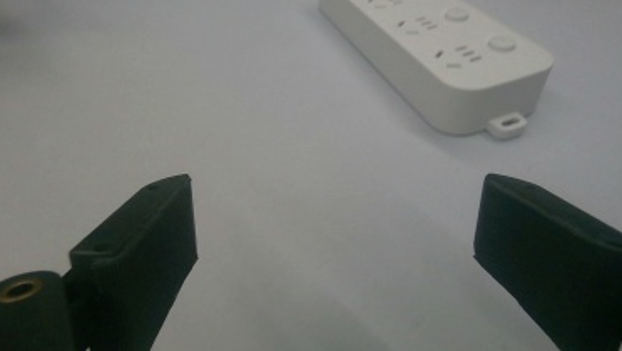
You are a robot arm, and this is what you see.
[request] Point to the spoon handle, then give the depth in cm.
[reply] not in view
